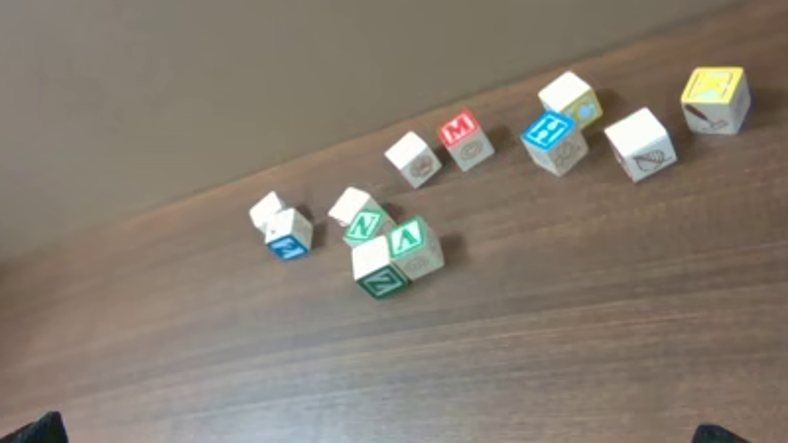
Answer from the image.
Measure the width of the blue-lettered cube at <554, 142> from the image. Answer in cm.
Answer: 3.9 cm.
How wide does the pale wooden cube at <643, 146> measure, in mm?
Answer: 32 mm.
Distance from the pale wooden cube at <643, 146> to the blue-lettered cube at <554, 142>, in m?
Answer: 0.061 m.
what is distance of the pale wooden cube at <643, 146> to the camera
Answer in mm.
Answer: 407 mm.
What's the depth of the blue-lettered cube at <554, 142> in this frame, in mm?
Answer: 447 mm.
